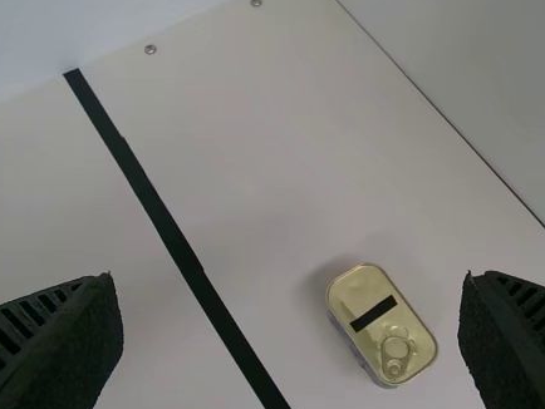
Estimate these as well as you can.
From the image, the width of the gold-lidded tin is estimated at 5.8 cm.
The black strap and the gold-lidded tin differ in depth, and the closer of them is the gold-lidded tin.
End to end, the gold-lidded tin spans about 10.0 cm.
